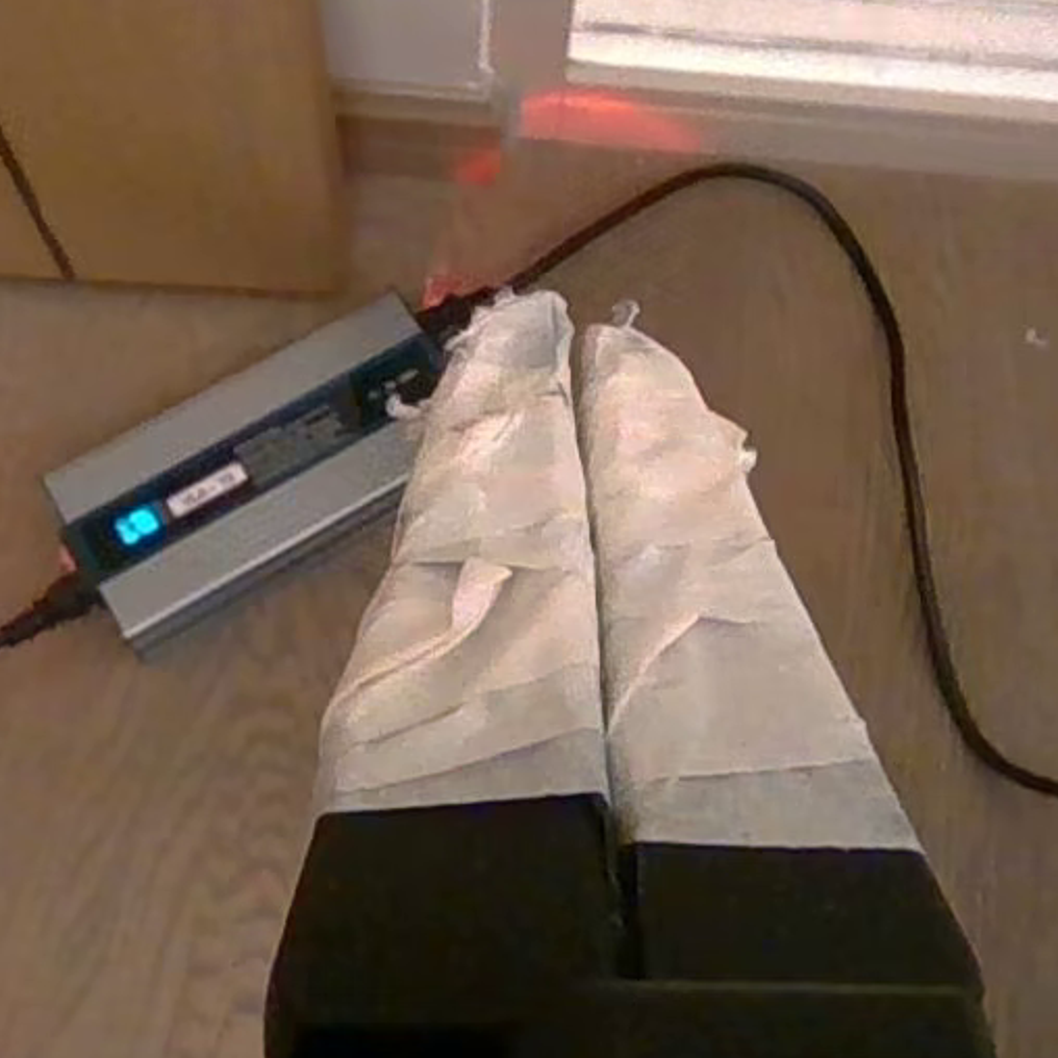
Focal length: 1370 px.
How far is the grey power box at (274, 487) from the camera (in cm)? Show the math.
Physical span ~ 10.4 cm
Endpoints: (217, 383), (310, 551)
Span in the image = sqrt((310 - 217)**2 + (551 - 383)**2) = 192 px
Depth = focal length * physical span / span in the image = 1370 * 10.4 / 192 = 74.2 cm
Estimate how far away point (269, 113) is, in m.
0.626
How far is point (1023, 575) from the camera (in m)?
0.740
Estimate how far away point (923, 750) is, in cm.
70.0
